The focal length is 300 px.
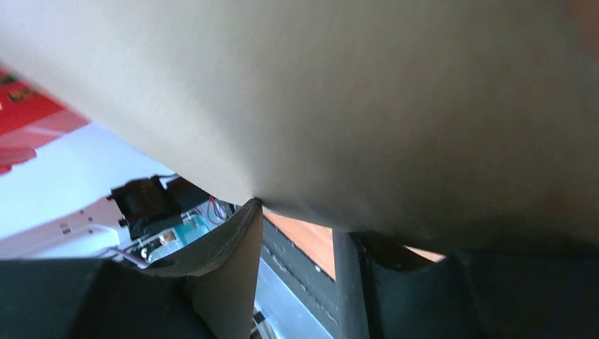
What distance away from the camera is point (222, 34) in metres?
0.072

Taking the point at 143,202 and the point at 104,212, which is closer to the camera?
the point at 104,212

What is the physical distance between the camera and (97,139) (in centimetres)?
68.6

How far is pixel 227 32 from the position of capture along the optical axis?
0.230ft

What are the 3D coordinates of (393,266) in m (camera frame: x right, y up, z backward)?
(0.021, -0.021, -0.064)

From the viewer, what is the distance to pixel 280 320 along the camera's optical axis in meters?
0.613

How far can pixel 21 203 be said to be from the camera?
635mm

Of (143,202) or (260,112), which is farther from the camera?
(143,202)

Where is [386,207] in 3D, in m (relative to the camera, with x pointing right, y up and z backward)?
(0.026, -0.011, -0.088)

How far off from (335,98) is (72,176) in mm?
799

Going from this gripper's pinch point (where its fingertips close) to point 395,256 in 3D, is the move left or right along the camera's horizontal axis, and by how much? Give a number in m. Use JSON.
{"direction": "right", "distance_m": 0.031}

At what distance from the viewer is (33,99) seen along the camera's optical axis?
0.289 m

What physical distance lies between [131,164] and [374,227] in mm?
782

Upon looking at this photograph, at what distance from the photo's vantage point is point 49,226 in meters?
0.390

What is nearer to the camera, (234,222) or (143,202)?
(234,222)

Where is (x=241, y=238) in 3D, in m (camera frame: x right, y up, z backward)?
(-0.017, -0.022, -0.096)

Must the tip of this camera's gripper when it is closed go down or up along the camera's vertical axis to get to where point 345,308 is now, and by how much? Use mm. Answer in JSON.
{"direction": "down", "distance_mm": 31}

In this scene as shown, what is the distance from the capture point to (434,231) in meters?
0.085

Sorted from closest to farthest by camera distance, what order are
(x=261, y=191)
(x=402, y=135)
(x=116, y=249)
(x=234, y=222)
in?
(x=402, y=135) → (x=234, y=222) → (x=261, y=191) → (x=116, y=249)

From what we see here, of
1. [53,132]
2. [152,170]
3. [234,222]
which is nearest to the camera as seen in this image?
[234,222]

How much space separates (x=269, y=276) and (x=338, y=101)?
46.5 centimetres

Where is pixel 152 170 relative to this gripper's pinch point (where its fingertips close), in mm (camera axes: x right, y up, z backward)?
(-370, 11, -638)

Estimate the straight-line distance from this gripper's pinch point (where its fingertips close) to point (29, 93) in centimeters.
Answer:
29.8

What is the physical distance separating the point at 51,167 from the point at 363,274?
2.602 feet

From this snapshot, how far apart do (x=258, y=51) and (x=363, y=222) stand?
65mm

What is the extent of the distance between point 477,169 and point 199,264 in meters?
0.064

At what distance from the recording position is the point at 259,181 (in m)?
0.125
